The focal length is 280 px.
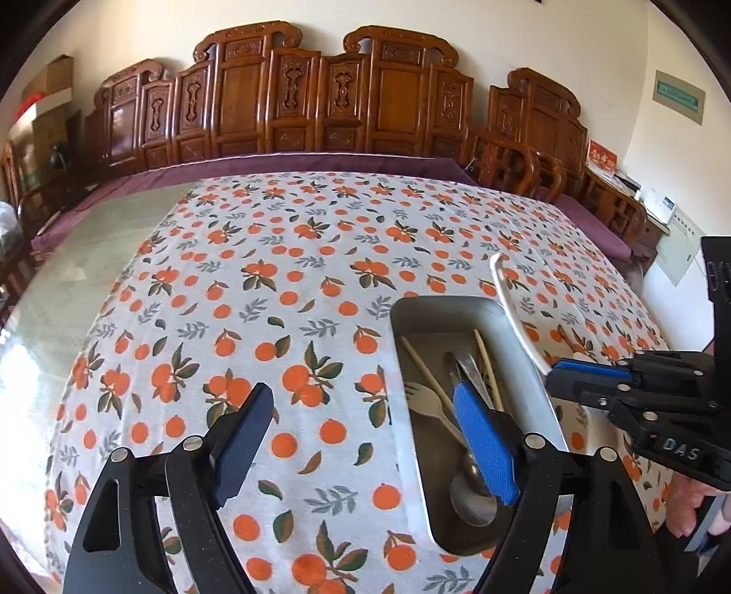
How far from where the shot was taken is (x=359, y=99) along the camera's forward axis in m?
1.019

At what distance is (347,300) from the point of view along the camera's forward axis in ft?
1.028

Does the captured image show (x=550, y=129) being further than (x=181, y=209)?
Yes

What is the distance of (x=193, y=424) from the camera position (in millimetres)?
190

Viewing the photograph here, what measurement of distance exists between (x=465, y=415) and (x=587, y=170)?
1.826 m

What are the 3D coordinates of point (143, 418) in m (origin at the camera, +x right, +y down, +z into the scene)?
(-0.204, 0.108, 0.181)

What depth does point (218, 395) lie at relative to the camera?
21.5cm

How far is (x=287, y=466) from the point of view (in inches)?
7.13

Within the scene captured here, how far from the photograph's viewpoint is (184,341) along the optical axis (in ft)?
0.816

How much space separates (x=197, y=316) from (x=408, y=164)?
1020 mm

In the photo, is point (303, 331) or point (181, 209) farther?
point (181, 209)

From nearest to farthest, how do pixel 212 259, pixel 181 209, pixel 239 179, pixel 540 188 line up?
pixel 212 259 → pixel 181 209 → pixel 239 179 → pixel 540 188

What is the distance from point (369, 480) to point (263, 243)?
329 millimetres

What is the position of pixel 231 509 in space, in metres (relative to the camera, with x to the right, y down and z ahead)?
(-0.100, 0.155, 0.147)

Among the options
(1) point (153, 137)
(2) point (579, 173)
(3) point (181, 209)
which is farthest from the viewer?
(2) point (579, 173)

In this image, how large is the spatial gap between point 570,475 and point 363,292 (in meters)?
0.286

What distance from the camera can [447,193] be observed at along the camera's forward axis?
0.590 m

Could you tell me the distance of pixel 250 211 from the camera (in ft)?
1.467

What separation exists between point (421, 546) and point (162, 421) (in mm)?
237

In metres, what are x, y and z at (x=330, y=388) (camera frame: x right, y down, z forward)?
(-0.031, 0.079, 0.235)

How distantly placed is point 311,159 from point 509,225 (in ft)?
2.644

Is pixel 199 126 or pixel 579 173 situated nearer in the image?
pixel 199 126

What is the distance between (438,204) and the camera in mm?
532
